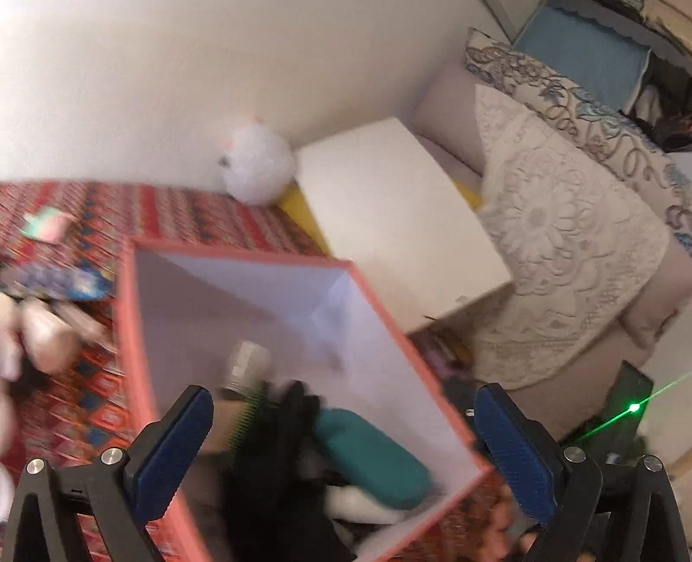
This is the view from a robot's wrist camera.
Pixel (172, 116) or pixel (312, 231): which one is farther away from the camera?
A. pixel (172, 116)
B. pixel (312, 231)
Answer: B. pixel (312, 231)
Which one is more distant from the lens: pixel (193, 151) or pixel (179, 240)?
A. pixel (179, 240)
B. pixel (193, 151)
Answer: B. pixel (193, 151)
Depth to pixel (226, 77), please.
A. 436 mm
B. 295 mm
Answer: A. 436 mm
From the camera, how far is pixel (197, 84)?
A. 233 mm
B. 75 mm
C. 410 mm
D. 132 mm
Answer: C. 410 mm
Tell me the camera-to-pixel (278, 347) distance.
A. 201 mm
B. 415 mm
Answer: B. 415 mm
